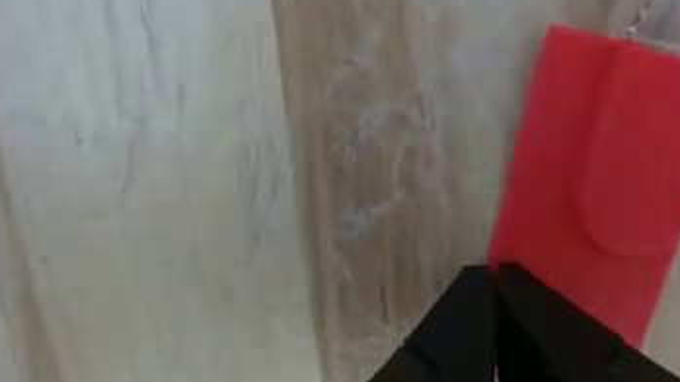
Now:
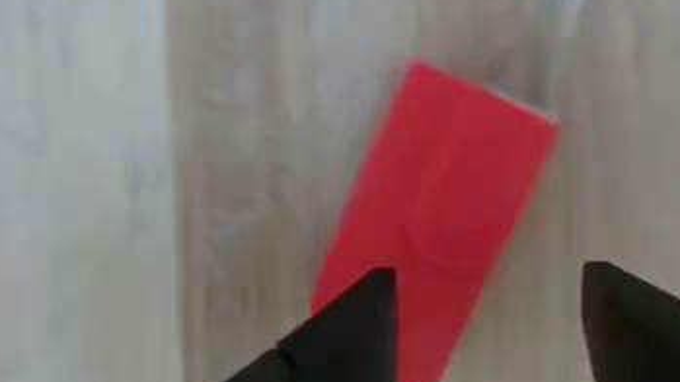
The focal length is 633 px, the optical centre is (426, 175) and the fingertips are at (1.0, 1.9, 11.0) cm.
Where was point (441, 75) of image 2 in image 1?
[595, 40]
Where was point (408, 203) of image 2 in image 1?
[572, 187]
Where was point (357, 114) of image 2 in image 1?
[500, 83]
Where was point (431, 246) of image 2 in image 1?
[605, 232]
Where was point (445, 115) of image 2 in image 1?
[605, 85]
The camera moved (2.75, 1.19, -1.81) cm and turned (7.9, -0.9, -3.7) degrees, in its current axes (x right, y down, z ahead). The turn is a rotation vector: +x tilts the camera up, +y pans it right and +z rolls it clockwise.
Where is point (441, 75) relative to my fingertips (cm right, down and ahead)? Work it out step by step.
In image 1: (595, 40)
Lens distortion: small
Without the rotation = (595, 40) rotated by (-7.9, 0.9, 3.7) degrees = (608, 140)
Shift in x = 608 − 441 = 167 px
Pixels from centre = 608 − 426 = 182 px
Depth = (focal length × move right − pixels from centre × move ahead) ÷ shift = (633 × 2.75 − 182 × (-1.81)) ÷ 167 = (1740.75 − (-329.42)) ÷ 167 = 2070.17 ÷ 167 = 12.4 cm
Right of the camera = (x − centre x) × depth ÷ focal length = (441 − 426) × 12.4 ÷ 633 = 0.3 cm
Down from the camera = (y − centre y) × depth ÷ focal length = (75 − 175) × 12.4 ÷ 633 = -2.0 cm
From the fingertips = (right, down, depth) − fingertips = (0.3, -2.0, 12.4) − (1.0, 1.9, 11.0) = (-0.7, -3.9, 1.4) cm
Between the fingers? no
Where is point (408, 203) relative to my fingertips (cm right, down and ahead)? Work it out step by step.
In image 1: (572, 187)
Lens distortion: small
Without the rotation = (572, 187) rotated by (-7.9, 0.9, 3.7) degrees = (581, 285)
Shift in x = 581 − 408 = 173 px
Pixels from centre = 581 − 426 = 155 px
Depth = (focal length × move right − pixels from centre × move ahead) ÷ shift = (633 × 2.75 − 155 × (-1.81)) ÷ 173 = (1740.75 − (-280.55)) ÷ 173 = 2021.3 ÷ 173 = 11.7 cm
Right of the camera = (x − centre x) × depth ÷ focal length = (408 − 426) × 11.7 ÷ 633 = -0.3 cm
Down from the camera = (y − centre y) × depth ÷ focal length = (203 − 175) × 11.7 ÷ 633 = 0.5 cm
From the fingertips = (right, down, depth) − fingertips = (-0.3, 0.5, 11.7) − (1.0, 1.9, 11.0) = (-1.3, -1.4, 0.7) cm
Between the fingers? maybe
